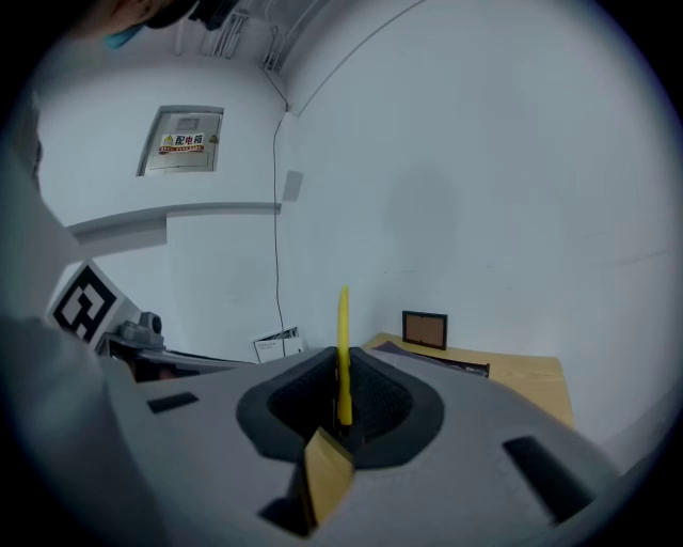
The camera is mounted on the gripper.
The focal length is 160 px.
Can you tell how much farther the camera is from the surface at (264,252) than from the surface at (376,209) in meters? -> roughly 0.345 m
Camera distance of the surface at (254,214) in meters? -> roughly 0.868 m
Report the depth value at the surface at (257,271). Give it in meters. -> roughly 0.881 m
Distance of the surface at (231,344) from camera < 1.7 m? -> yes
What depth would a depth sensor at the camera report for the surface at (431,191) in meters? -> roughly 0.406 m
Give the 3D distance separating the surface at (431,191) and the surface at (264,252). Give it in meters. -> roughly 0.891 m
